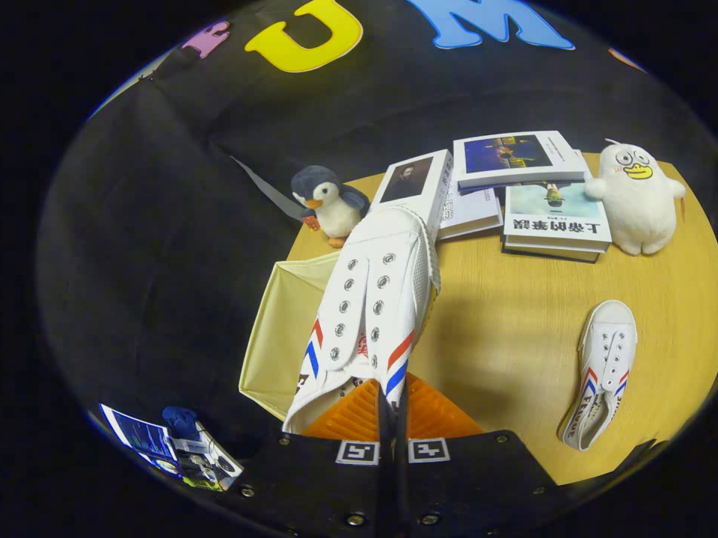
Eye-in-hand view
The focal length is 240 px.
- Does the surface at [327, 237] appear closer to the camera than the surface at [269, 157] in this picture?
- Yes.
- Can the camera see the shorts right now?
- No.
